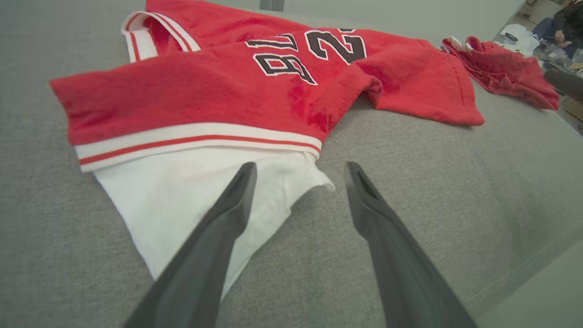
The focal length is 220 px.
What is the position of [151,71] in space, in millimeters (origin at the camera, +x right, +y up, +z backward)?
(-88, 53, -136)

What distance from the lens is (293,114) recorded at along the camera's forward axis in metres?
0.184

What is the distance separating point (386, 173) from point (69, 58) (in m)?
0.306

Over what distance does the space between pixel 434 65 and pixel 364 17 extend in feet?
1.925

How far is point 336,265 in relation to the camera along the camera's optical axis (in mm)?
149

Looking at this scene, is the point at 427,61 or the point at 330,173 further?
the point at 427,61

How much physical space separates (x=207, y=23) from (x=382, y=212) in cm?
25.3

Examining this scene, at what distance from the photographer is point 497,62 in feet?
1.133

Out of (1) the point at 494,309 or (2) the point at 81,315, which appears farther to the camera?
(1) the point at 494,309

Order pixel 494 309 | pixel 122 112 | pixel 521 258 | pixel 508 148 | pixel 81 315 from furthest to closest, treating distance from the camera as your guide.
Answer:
1. pixel 508 148
2. pixel 521 258
3. pixel 494 309
4. pixel 122 112
5. pixel 81 315

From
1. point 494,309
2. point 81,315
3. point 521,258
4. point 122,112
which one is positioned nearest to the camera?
point 81,315

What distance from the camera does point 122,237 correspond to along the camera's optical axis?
0.412 feet

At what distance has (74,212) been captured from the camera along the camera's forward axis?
0.125m

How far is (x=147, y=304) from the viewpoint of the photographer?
51 mm

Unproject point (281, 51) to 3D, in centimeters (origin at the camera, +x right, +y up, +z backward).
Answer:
(-1.1, 10.4, -21.9)

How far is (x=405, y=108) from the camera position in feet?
0.804

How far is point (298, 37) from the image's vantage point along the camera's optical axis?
0.802 feet

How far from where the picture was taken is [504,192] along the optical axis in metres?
0.226

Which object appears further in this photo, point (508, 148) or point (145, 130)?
point (508, 148)

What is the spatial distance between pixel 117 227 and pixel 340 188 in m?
0.150

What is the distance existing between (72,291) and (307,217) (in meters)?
0.138

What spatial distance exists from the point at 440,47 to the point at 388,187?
392 mm

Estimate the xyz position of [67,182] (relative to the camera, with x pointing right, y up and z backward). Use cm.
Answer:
(-14.1, -1.6, -13.3)
